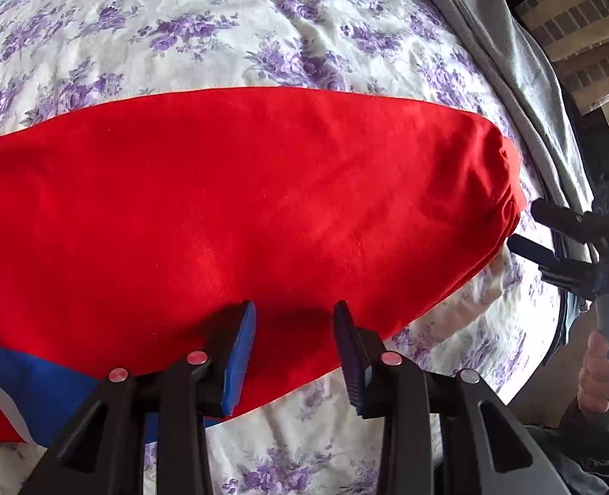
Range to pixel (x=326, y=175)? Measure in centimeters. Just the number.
12.9
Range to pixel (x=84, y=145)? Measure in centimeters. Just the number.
9.0
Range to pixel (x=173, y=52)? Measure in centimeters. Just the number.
11.3
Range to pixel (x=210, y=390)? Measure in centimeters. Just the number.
6.5
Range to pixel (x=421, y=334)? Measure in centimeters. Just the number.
15.1
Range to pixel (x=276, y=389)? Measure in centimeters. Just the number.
11.4
